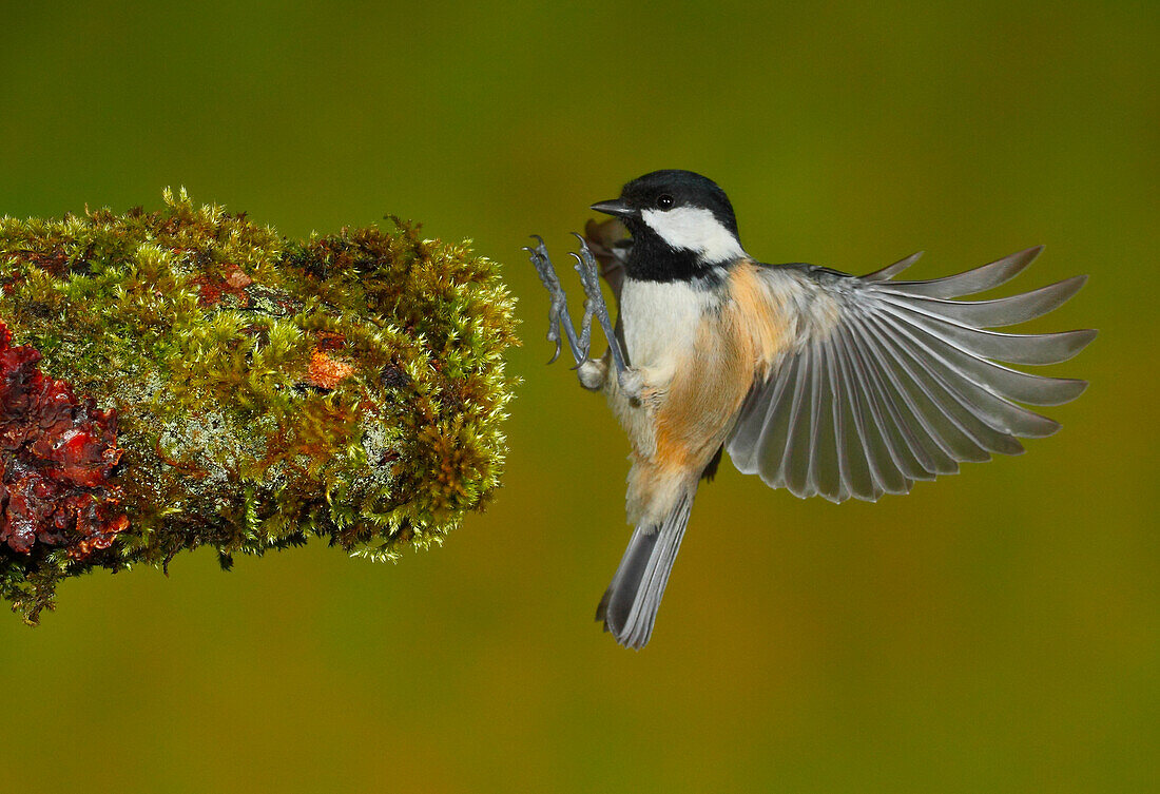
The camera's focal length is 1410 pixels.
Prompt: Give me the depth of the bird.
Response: Its depth is about 24.3 centimeters.

